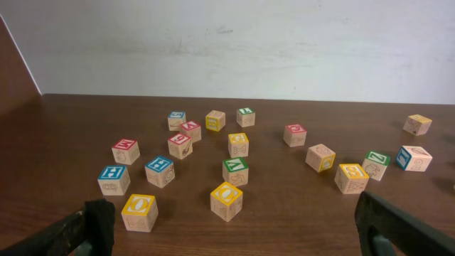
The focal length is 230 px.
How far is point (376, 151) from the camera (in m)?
0.43
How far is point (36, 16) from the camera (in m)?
0.57
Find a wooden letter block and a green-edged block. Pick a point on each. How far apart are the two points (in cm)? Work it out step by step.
Wooden letter block: at (114, 181), depth ~ 31.2 cm
Green-edged block: at (236, 164), depth ~ 34.2 cm
Difference across the image ~ 16.7 cm
Depth difference = 34.2 - 31.2 = 3.0 cm
Straight-line distance = sqrt(difference across the image**2 + depth difference**2) = sqrt(16.7**2 + 3.0**2) = 17.0 cm
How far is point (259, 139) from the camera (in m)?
0.46
